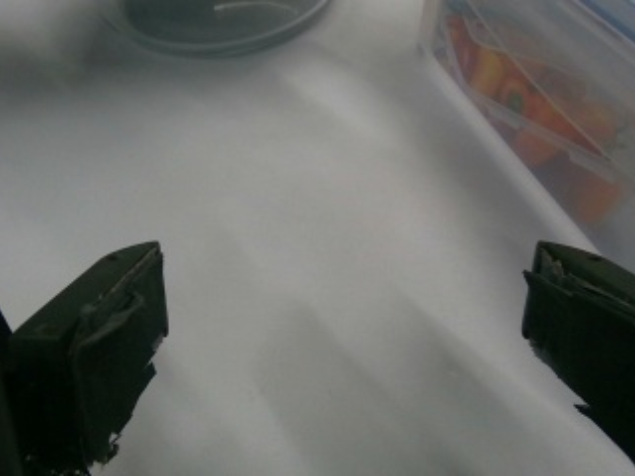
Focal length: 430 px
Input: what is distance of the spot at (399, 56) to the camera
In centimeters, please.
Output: Approx. 19.3 centimeters
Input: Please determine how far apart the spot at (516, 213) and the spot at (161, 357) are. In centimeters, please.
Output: Approx. 12.5 centimeters
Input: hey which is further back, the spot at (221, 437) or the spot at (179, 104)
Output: The spot at (179, 104)
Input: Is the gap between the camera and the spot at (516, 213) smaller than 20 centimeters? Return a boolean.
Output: True
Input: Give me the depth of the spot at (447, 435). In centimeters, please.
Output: Approx. 11.5 centimeters
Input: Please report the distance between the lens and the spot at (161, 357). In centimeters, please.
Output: Approx. 12.7 centimeters
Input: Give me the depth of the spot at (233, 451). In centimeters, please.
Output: Approx. 11.4 centimeters
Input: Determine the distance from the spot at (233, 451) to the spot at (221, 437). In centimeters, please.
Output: Approx. 0.5 centimeters
